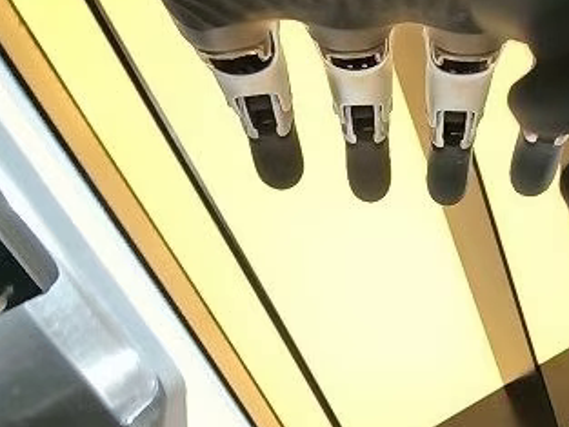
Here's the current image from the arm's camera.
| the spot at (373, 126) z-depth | 16.7 centimetres. |
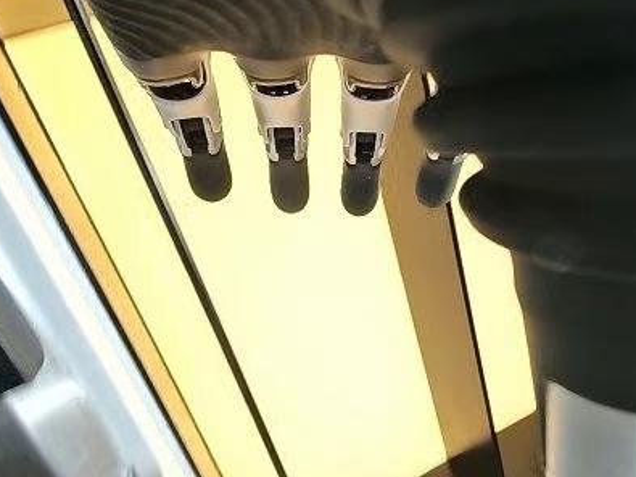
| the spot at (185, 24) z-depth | 8.9 centimetres. |
